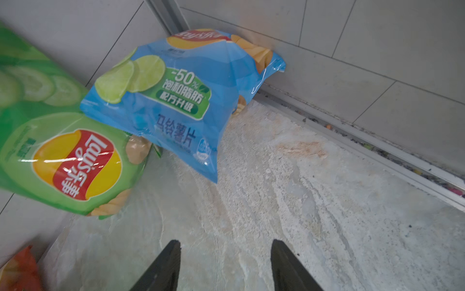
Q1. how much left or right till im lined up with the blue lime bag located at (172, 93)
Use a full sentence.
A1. In the left-right direction, the blue lime bag is displaced from the claw by 4.9 centimetres left.

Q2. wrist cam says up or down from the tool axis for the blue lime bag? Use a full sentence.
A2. For the fingers to point right at the blue lime bag, the wrist-cam view says move up.

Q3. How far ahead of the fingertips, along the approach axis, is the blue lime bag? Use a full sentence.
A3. Along the gripper's pointing direction, the blue lime bag lies ahead of the fingertips by 9.0 centimetres.

